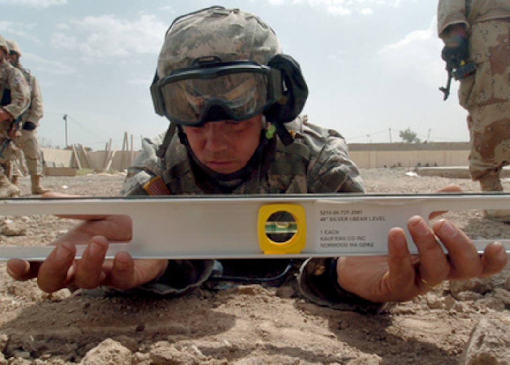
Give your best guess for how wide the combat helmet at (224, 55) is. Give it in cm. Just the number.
22.8
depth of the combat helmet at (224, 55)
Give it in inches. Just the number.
45.2
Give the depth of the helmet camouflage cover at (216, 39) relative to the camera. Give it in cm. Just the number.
115.3
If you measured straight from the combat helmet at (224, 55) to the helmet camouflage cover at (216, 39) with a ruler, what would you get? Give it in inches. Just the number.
1.4
